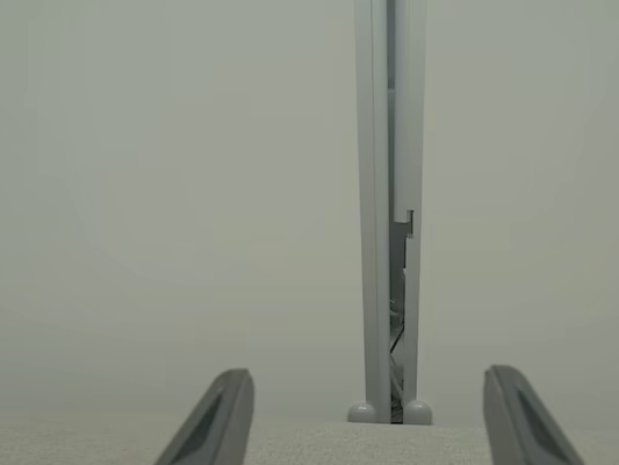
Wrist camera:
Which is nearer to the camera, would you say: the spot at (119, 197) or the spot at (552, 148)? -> the spot at (552, 148)
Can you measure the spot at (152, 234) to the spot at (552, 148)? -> ~50.8 cm
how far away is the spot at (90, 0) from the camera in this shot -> ~72.4 cm
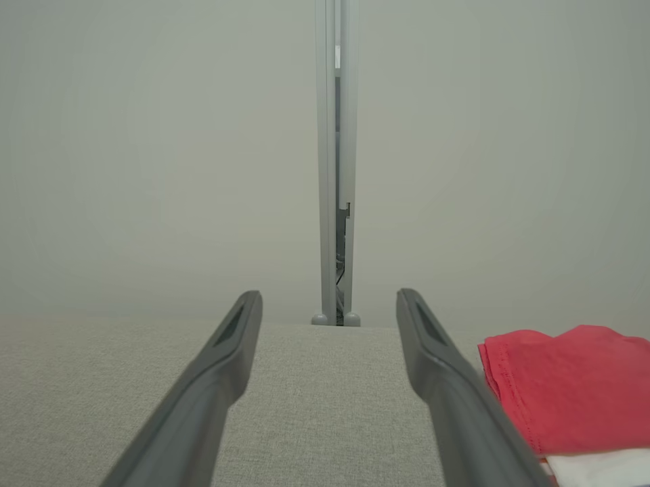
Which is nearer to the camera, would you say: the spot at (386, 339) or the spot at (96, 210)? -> the spot at (386, 339)
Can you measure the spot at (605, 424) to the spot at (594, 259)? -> ~57.0 cm
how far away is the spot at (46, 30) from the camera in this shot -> ~65.6 cm
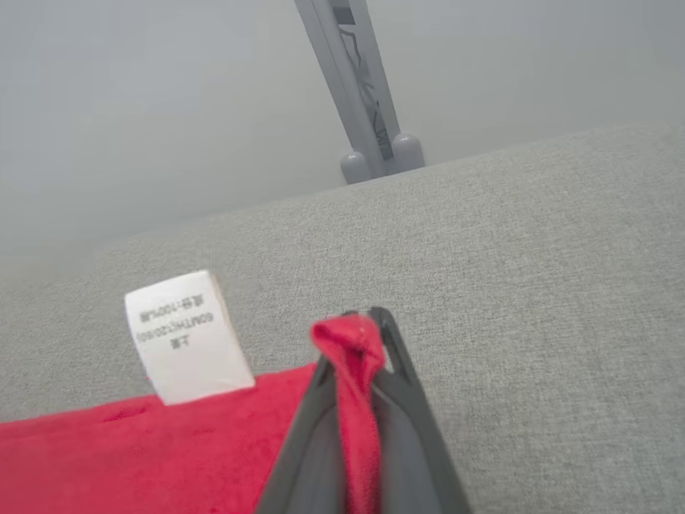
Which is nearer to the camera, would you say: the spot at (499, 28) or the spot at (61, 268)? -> the spot at (61, 268)
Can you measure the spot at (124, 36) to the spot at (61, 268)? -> ~30.9 cm
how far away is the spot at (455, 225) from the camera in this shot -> ~23.3 cm
